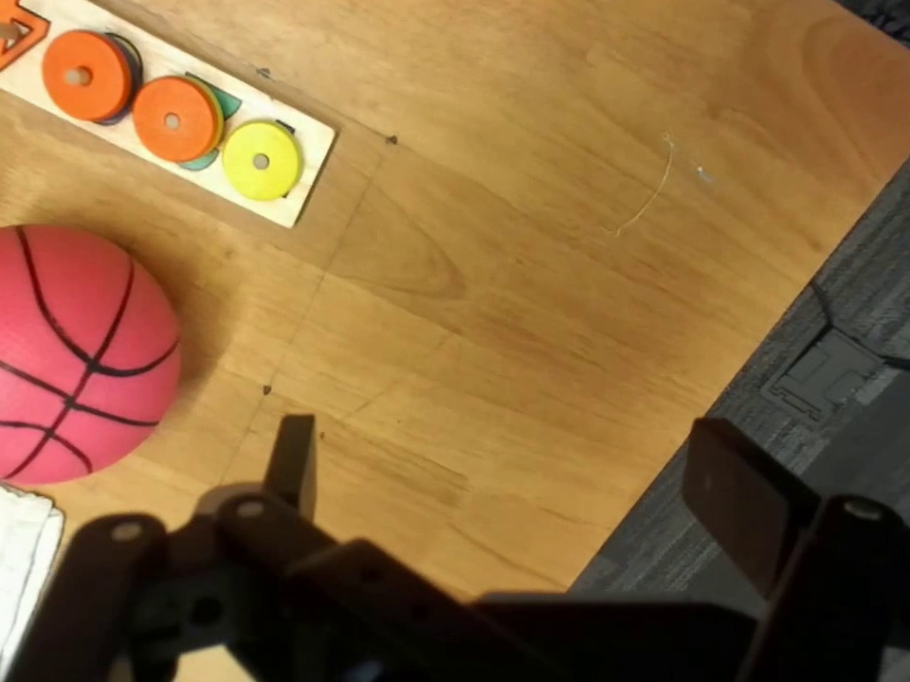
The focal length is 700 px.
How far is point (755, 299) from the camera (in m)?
0.370
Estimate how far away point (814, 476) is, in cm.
153.5
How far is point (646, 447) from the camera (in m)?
0.406
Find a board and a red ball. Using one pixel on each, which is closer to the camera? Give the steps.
Board: pixel (1, 60), depth ≈ 31.6 cm
Red ball: pixel (34, 334), depth ≈ 26.8 cm
Comparison: 26.8 < 31.6
Closer to the camera: red ball
